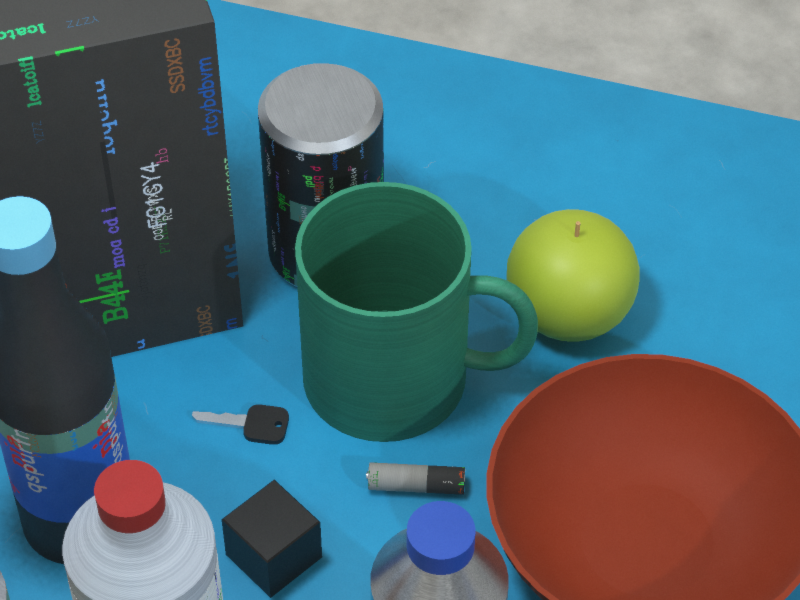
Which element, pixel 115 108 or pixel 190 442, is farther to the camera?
pixel 190 442

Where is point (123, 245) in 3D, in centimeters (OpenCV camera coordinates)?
(-14.2, -2.8, 106.5)

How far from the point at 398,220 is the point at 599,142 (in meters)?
0.196

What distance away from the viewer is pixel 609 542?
1.054m

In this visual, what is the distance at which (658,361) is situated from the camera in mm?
1070

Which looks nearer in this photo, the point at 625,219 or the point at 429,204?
the point at 429,204

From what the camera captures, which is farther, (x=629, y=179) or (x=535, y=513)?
(x=629, y=179)

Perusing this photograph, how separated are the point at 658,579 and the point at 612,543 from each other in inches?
1.20

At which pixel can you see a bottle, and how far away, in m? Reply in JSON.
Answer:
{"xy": [50, 382], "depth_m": 0.937}

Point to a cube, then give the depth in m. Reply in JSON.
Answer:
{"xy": [272, 538], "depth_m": 1.019}

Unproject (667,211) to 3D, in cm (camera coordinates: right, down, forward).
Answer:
(15.5, -5.1, 120.0)

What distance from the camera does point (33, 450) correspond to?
97.1 cm

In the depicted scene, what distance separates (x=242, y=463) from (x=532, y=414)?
0.513 ft

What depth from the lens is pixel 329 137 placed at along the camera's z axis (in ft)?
3.507

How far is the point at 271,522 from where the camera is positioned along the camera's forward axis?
1.025 metres

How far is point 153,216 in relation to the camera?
1.055 metres

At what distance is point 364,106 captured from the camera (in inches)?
42.64

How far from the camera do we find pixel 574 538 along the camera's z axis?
1.055 m

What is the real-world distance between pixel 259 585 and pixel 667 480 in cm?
21.9
